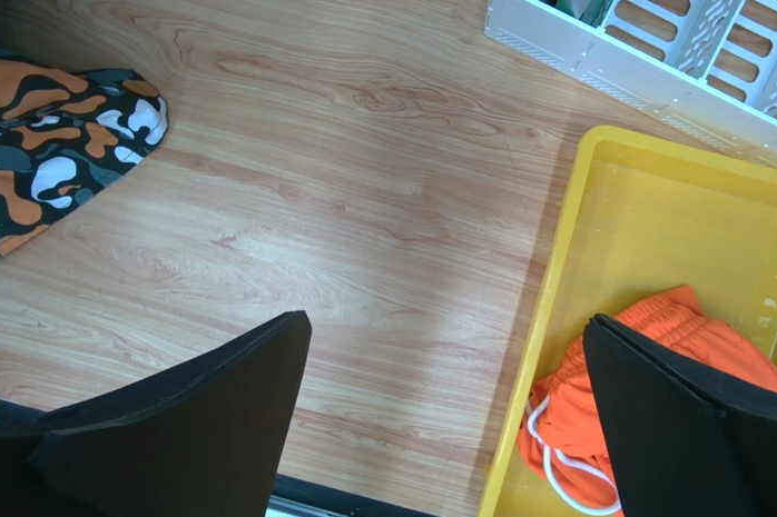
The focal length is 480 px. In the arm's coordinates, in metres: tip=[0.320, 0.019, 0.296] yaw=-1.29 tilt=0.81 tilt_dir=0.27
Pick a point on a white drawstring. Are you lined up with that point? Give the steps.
White drawstring: at (597, 511)
Going straight down, the gripper lands at: (444, 262)
Error right in the image ~ 0.128 m
Error up in the image ~ -0.211 m
Image right, in the arm's axes = (cos(yaw), sin(yaw)) = (cos(-1.29), sin(-1.29)) = (0.277, -0.961)
Image up, in the arm's axes = (-sin(yaw), cos(yaw)) = (0.961, 0.277)
Move = error right * image right + error up * image up = 0.128 * (0.277, -0.961) + (-0.211) * (0.961, 0.277) = (-0.167, -0.181) m
New position = tip + move = (0.320, 0.019) + (-0.167, -0.181) = (0.153, -0.162) m
Distance to move = sqrt((-0.167)**2 + (-0.181)**2) = 0.246 m
Lined up (within 0.02 m)? 0.246 >= 0.02, so no
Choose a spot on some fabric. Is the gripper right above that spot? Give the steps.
Fabric: at (70, 127)
Going straight down, the gripper lands at: (444, 262)
Error right in the image ~ -0.304 m
Error up in the image ~ 0.115 m
Image right, in the arm's axes = (cos(yaw), sin(yaw)) = (cos(-1.29), sin(-1.29)) = (0.277, -0.961)
Image up, in the arm's axes = (-sin(yaw), cos(yaw)) = (0.961, 0.277)
Move = error right * image right + error up * image up = -0.304 * (0.277, -0.961) + 0.115 * (0.961, 0.277) = (0.026, 0.324) m
New position = tip + move = (0.320, 0.019) + (0.026, 0.324) = (0.346, 0.343) m
Distance to move = sqrt(0.026**2 + 0.324**2) = 0.325 m
Lined up (within 0.02 m)? 0.325 >= 0.02, so no
